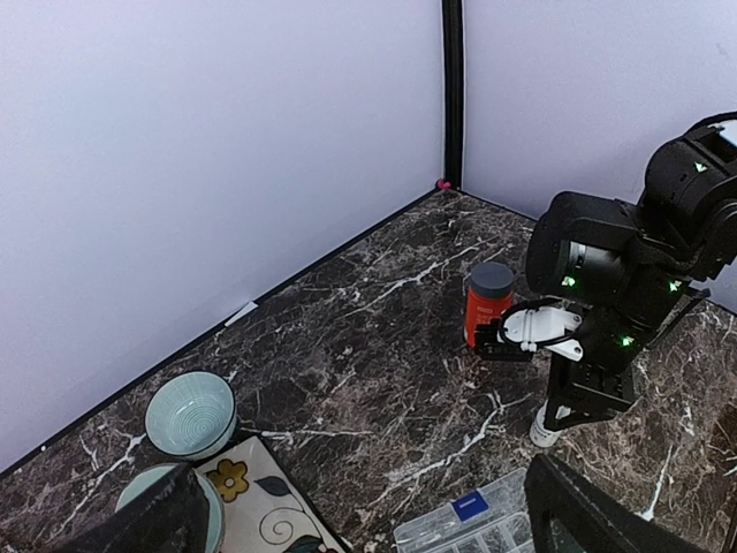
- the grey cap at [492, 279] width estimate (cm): 4.8
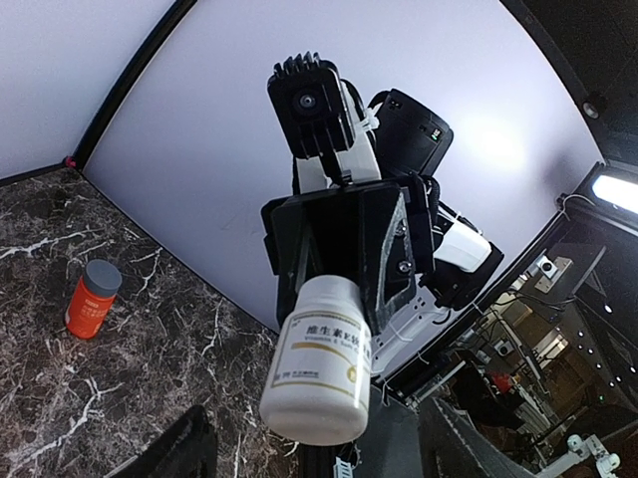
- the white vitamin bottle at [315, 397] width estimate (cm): 3.1
